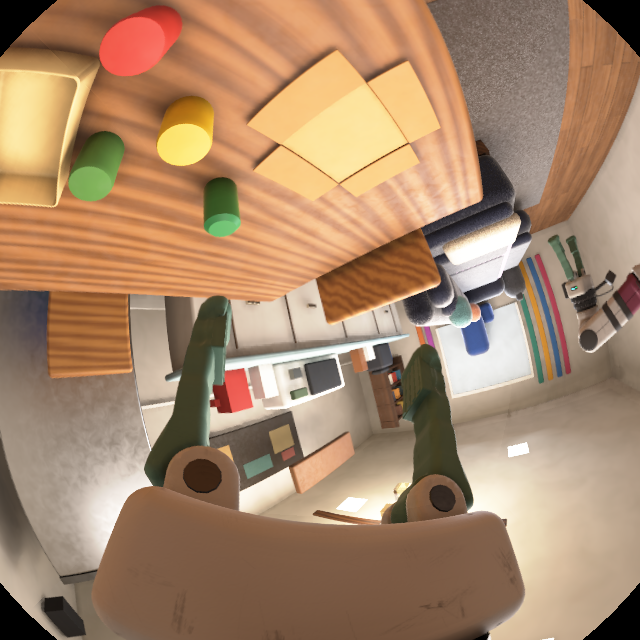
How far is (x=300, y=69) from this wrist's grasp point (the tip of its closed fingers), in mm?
285

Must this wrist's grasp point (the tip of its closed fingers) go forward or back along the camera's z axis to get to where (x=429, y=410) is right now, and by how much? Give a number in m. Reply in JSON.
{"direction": "back", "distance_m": 0.041}

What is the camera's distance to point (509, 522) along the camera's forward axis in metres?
1.061

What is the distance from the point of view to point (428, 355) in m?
0.124

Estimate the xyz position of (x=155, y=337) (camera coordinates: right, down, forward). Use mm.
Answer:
(-1685, 179, 2170)

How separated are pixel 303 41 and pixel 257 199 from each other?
27.6 centimetres

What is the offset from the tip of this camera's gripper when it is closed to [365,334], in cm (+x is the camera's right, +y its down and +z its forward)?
(49.2, 14.5, 253.7)

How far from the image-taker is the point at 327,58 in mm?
156

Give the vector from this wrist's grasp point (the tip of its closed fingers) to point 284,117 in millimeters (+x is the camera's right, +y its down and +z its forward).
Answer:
(-44, -256, 94)

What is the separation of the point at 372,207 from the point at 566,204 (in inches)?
147.75

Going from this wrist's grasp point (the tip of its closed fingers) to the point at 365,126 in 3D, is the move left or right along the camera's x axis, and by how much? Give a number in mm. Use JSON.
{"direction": "right", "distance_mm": 61}

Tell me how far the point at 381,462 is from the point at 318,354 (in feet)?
7.676

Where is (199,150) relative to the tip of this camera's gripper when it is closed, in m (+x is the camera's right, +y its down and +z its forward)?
(-0.125, -0.185, 0.058)

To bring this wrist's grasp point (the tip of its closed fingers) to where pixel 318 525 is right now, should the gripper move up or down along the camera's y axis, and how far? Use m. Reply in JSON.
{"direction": "down", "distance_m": 0.026}

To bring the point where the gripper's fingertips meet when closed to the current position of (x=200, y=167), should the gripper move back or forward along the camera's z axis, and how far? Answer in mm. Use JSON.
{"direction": "forward", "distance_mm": 141}

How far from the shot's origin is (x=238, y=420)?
2.632m

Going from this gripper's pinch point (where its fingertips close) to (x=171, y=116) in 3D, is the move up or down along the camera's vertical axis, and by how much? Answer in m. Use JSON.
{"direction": "up", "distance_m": 0.211}

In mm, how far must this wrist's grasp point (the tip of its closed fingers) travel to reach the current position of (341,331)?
2189

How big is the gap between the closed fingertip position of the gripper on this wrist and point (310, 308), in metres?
1.921

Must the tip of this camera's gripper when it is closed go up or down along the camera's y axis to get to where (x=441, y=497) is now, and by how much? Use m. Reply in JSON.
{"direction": "down", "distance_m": 0.038}
